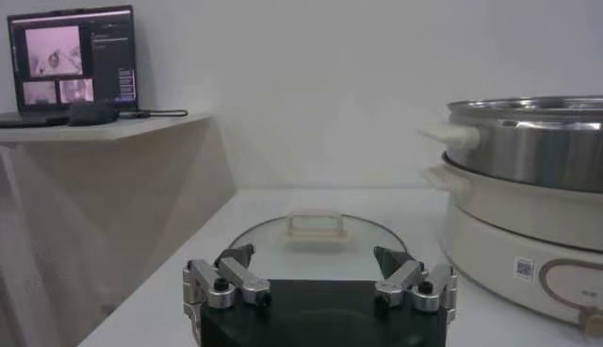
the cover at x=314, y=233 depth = 502 mm
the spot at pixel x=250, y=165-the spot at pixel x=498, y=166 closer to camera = the spot at pixel x=498, y=166
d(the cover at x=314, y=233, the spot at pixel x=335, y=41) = 462 mm
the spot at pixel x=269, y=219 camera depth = 626 mm
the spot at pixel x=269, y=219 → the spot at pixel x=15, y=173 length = 888 mm
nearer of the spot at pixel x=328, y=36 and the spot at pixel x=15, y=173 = the spot at pixel x=328, y=36
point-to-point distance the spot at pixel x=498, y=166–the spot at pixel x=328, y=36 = 530 mm
